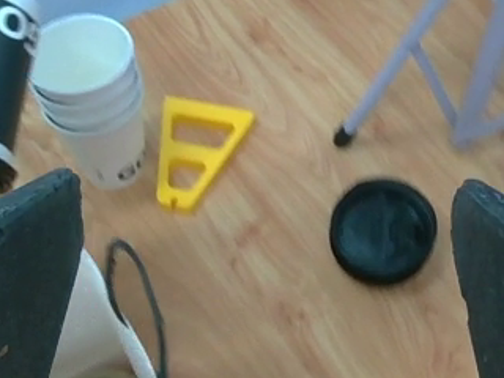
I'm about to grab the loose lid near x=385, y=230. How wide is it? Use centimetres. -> approximately 9.3 cm
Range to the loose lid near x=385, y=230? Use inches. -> approximately 23.5 in
